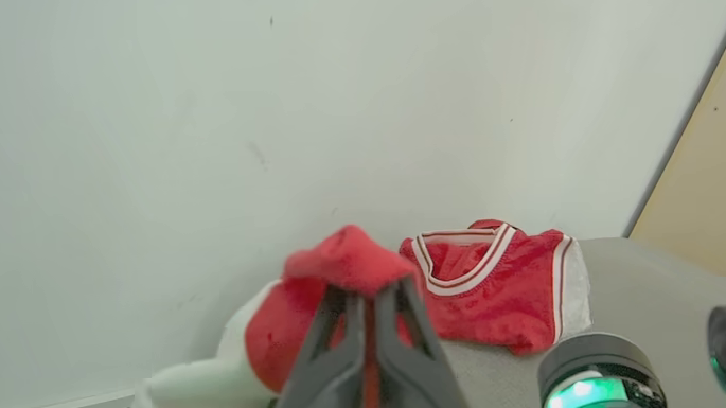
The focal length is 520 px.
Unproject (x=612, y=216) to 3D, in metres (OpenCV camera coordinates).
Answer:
(0.761, 0.040, 1.585)

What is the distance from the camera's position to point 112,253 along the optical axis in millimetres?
618

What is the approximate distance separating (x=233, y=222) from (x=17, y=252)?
0.257 metres

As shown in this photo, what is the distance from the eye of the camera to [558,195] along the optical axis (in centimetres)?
128.9

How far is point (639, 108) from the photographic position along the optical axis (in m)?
1.382

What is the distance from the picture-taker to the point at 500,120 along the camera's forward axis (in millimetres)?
1003

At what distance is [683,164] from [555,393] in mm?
1648

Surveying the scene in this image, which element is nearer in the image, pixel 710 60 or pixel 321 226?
pixel 321 226

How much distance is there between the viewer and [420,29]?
78.0 centimetres

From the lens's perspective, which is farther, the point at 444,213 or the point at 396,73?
the point at 444,213

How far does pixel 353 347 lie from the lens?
8.2cm

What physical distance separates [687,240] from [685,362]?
1.104 meters

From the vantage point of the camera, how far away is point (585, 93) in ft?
3.825

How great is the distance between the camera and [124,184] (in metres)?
0.593

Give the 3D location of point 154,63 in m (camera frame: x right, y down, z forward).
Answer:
(-0.224, -0.151, 0.561)

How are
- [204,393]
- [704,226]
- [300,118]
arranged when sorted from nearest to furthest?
[204,393], [300,118], [704,226]

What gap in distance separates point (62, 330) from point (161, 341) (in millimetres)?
138

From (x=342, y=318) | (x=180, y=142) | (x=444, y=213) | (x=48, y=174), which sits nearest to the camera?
(x=342, y=318)

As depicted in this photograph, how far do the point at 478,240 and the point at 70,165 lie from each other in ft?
1.540

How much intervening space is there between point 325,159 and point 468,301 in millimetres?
327

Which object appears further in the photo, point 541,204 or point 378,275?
point 541,204

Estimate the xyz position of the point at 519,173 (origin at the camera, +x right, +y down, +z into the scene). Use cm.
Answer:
(34.0, -6.5, 113.3)

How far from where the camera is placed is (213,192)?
2.206ft
